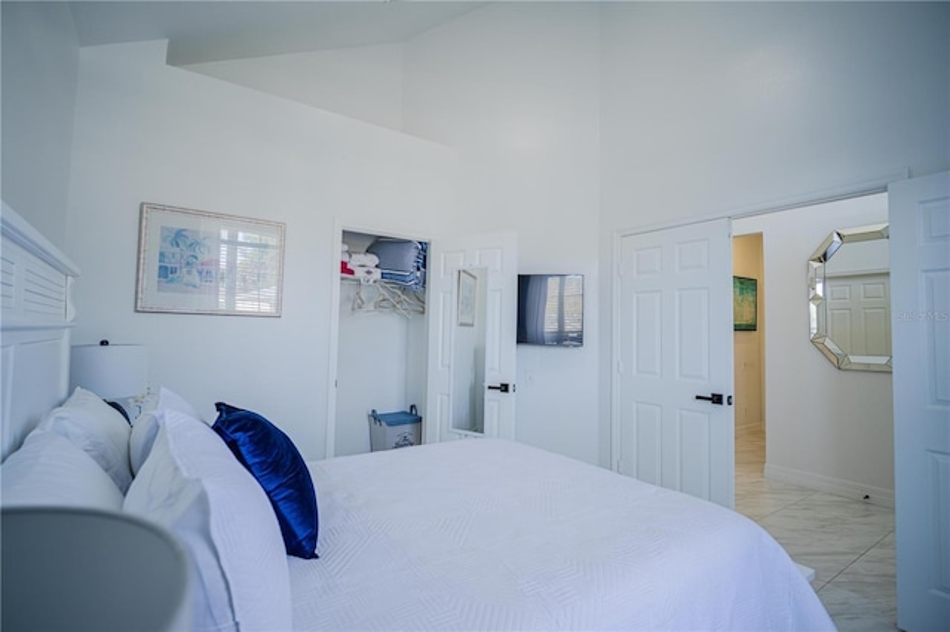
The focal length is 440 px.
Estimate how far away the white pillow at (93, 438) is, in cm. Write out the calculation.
Edges: (47, 415), (132, 480)
Actual size ≈ 32.1 cm
Size in pixels = sqrt((132 - 47)^2 + (480 - 415)^2) = 107 px
Distance from the camera = focal length * actual size / size in pixels = 440 * 32.1 / 107 = 132.0 cm
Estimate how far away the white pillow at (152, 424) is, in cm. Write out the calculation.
Edges: (130, 467), (193, 407)
Actual size ≈ 25.3 cm
Size in pixels = sqrt((193 - 130)^2 + (467 - 407)^2) = 87 px
Distance from the camera = focal length * actual size / size in pixels = 440 * 25.3 / 87 = 128.0 cm
